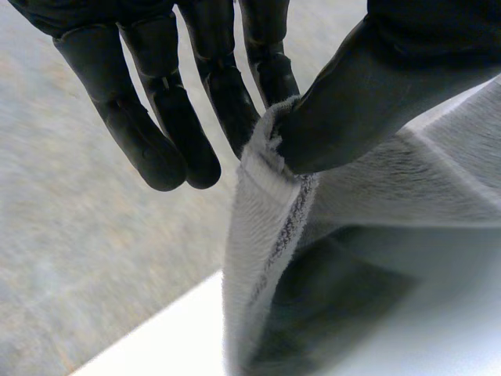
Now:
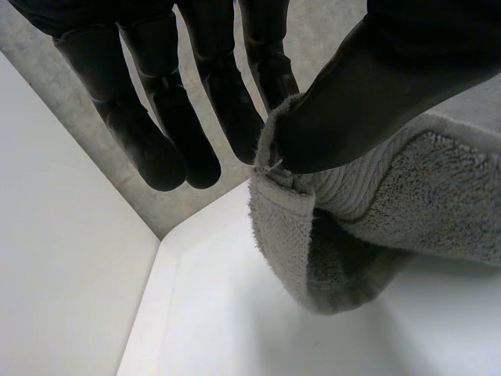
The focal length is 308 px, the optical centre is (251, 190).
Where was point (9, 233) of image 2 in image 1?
out of view
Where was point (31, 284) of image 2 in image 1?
out of view
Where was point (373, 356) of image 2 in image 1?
out of view
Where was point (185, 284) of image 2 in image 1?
out of view
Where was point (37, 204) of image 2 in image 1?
out of view
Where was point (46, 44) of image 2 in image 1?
out of view
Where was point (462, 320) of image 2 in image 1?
out of view
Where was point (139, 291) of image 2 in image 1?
out of view
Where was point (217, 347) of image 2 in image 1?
out of view
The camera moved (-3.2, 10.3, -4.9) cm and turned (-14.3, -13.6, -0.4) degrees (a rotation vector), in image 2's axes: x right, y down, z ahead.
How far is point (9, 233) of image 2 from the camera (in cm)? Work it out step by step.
Same point in image 1: out of view, so can't triangulate
Depth ~ 33.5 cm
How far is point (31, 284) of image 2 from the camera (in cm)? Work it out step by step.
Same point in image 1: out of view, so can't triangulate
Depth ~ 32.1 cm
